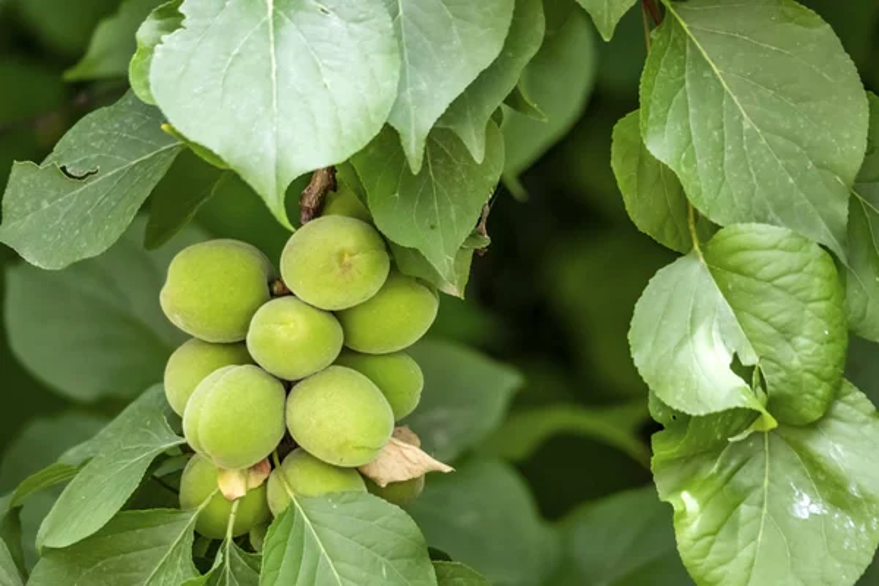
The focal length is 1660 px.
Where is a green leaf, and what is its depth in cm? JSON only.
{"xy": [743, 321], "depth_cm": 46.8}
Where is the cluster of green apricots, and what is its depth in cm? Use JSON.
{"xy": [290, 368], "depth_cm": 47.3}
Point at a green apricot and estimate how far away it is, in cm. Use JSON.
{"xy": [216, 289], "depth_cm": 47.9}
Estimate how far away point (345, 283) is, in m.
0.467
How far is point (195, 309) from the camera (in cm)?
47.8
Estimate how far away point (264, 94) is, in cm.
40.9
